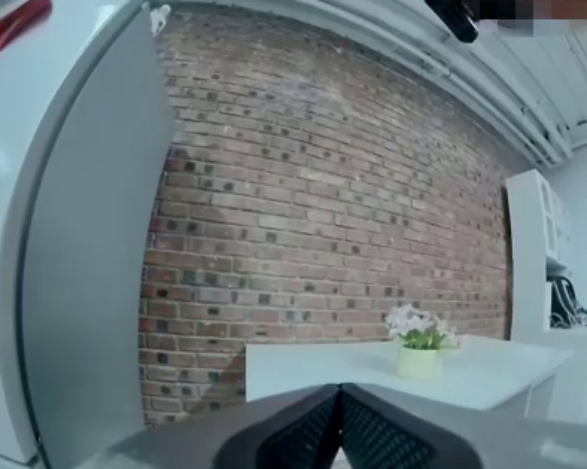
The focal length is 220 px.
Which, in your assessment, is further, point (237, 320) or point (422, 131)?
point (422, 131)

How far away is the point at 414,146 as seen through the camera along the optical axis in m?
1.106

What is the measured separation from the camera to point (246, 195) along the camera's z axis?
84.7 cm

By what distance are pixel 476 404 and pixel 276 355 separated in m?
0.550

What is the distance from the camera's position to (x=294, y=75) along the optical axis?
1011 mm

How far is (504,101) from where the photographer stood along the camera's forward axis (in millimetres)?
1167

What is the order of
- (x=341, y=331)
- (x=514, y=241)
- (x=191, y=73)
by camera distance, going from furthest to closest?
1. (x=514, y=241)
2. (x=191, y=73)
3. (x=341, y=331)

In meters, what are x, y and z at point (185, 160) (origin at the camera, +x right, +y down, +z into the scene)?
(-0.409, -0.285, 0.823)

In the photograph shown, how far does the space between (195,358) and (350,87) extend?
1416 mm

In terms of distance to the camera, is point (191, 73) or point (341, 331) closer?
point (341, 331)

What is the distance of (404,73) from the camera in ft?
4.050

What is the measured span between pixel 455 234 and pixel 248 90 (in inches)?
50.31

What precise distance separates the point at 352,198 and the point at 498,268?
1.185 m

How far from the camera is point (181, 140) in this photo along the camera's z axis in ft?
2.735

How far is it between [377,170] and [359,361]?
834mm

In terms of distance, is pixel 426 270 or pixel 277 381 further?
pixel 426 270

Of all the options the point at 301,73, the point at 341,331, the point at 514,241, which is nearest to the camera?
the point at 341,331

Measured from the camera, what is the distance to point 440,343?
1.393ft

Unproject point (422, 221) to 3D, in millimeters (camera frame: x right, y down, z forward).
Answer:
(642, -81, 1018)

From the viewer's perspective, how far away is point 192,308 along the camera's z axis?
0.725m

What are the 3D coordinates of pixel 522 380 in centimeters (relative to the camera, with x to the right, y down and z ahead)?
(58.7, 36.9, 32.4)

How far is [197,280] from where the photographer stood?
2.459 feet

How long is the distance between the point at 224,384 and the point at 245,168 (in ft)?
2.616
